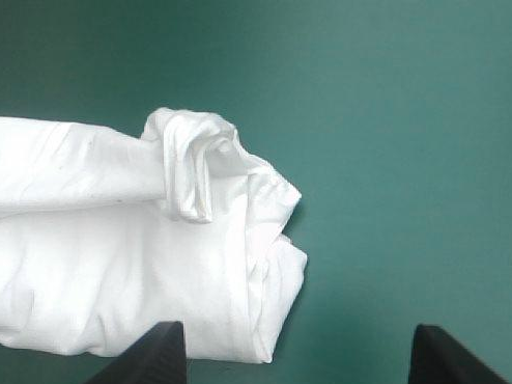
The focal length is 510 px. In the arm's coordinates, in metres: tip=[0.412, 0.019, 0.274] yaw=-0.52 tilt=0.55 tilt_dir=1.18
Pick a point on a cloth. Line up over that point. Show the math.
Cloth: pixel (101, 232)
Spot straight below the gripper: (317, 337)
Gap right in the image ≈ -0.138 m
Gap up in the image ≈ 0.063 m
Image right, in the arm's axes = (cos(yaw), sin(yaw)) = (cos(-0.52), sin(-0.52)) = (0.868, -0.497)
Image up, in the arm's axes = (-sin(yaw), cos(yaw)) = (0.497, 0.868)
Move = gap right × image right + gap up × image up = -0.138 × (0.868, -0.497) + 0.063 × (0.497, 0.868) = (-0.088, 0.123) m
Target = tip + move = (0.412, 0.019) + (-0.088, 0.123) = (0.324, 0.142) m
Distance to move = √((-0.088)² + 0.123²) = 0.151 m
Already lined up (within 0.02 m)? 0.151 ≥ 0.02, so no
